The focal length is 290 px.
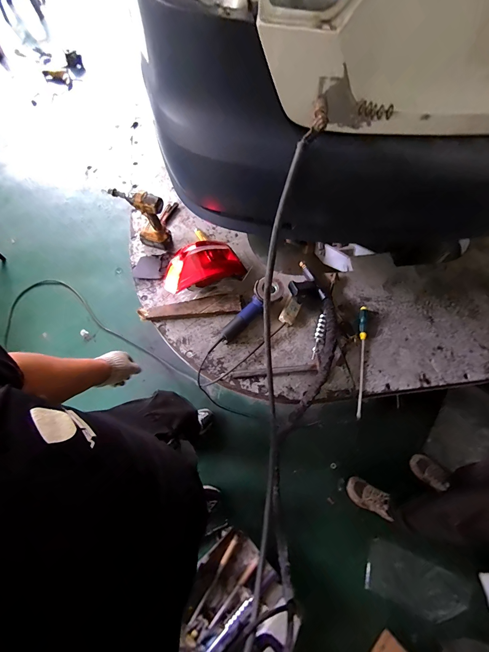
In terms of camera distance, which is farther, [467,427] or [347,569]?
[467,427]

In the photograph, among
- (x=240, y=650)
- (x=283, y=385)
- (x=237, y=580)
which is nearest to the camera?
(x=240, y=650)

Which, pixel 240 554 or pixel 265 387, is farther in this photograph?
pixel 240 554

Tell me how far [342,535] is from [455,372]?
800mm

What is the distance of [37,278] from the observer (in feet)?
5.717

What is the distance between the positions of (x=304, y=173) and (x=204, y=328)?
2.115 feet

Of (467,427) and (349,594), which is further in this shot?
(467,427)

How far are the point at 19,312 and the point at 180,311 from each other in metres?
1.225

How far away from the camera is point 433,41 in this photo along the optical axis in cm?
46.6

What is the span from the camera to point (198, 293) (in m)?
1.123

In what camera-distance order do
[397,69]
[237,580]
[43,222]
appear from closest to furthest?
1. [397,69]
2. [237,580]
3. [43,222]

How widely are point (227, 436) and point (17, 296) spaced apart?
1.467 meters

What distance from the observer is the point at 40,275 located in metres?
1.749

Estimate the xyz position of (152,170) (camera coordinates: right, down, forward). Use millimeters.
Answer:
(-444, -748, 1409)

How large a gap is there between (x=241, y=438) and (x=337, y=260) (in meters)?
0.974

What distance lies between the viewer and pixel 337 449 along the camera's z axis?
139.3 cm

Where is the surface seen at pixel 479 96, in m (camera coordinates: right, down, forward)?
(0.414, -0.405, 0.516)

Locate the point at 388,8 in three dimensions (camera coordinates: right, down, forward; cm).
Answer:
(21.4, -47.4, 43.7)

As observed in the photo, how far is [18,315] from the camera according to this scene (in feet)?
5.545

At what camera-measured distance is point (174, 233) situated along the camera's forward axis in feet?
4.098

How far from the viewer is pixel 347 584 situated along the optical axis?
1170mm

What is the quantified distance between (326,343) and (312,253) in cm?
78.5

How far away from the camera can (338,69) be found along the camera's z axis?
477 mm
